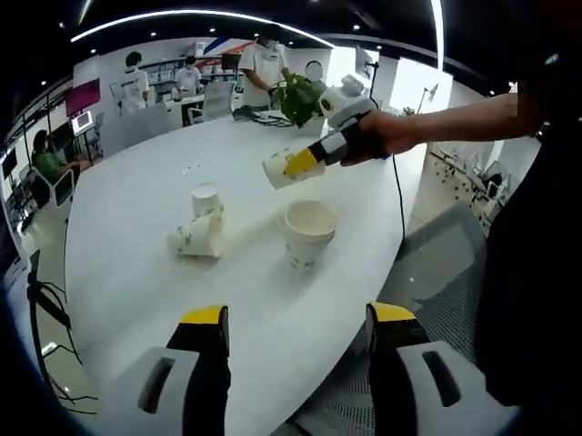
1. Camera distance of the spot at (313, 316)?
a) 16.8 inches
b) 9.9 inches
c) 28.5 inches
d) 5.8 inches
b
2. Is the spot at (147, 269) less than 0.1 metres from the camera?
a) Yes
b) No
b
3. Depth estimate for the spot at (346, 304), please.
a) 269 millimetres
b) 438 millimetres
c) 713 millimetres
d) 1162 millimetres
a
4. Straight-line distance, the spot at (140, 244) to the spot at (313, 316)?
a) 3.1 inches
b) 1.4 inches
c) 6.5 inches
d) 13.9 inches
d
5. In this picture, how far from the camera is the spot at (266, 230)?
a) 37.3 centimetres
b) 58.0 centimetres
a
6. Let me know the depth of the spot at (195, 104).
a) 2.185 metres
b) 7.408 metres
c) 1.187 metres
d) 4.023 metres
a
